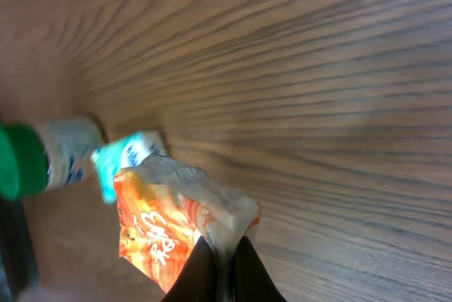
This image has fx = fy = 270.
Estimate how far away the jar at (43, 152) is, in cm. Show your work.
True size ≈ 6.0 cm
Edge pixels: (41, 123), (46, 189)
Size in the image = sqrt((46 - 41)^2 + (189 - 123)^2) = 66 px
Depth = focal length * true size / size in the image = 270 * 6.0 / 66 = 24.5 cm
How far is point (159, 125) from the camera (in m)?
0.24
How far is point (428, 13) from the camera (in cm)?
12.7
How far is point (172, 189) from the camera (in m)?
0.10
